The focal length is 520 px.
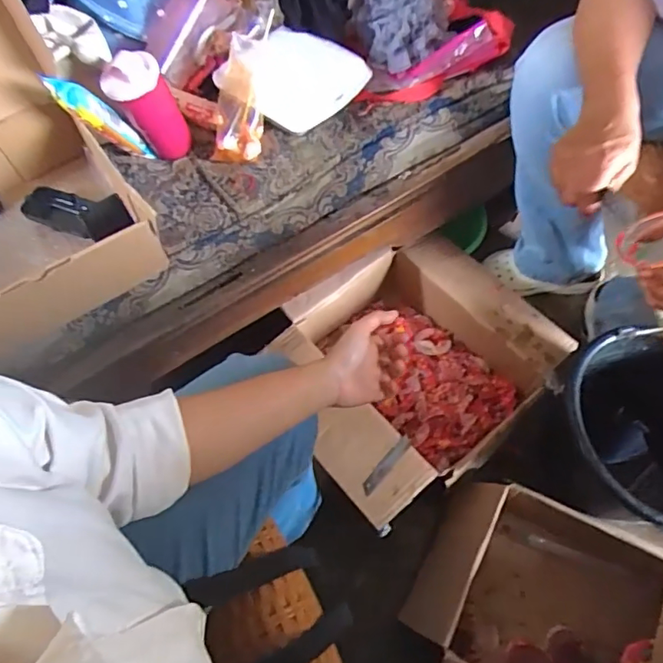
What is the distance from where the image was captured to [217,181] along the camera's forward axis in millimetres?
745

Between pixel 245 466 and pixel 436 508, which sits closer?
pixel 245 466

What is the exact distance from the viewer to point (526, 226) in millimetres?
937

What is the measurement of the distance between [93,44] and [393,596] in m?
0.917

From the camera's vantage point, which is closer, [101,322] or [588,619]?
[101,322]

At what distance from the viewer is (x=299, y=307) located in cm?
87.5

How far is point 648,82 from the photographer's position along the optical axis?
2.294 feet

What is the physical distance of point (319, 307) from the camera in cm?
90.5

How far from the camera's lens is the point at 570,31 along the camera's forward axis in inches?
27.24

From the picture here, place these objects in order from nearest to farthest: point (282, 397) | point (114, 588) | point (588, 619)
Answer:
point (114, 588)
point (282, 397)
point (588, 619)

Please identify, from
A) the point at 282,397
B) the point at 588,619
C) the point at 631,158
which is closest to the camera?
the point at 282,397

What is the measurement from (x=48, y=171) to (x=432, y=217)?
1.951ft

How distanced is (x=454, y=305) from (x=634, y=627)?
54.4 cm

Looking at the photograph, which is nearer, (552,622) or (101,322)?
(101,322)

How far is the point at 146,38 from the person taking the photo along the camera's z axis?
800mm

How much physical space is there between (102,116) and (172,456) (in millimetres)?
499

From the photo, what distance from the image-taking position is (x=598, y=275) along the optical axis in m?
1.021

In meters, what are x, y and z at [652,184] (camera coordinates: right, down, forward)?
(0.490, -0.224, 0.792)

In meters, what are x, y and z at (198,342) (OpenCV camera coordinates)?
(-0.189, 0.016, 0.739)

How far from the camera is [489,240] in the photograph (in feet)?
3.632

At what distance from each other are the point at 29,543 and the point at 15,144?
668 millimetres

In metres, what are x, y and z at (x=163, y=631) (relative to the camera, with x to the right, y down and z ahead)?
(-0.088, 0.156, 0.270)

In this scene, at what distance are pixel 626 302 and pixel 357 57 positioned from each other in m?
0.606
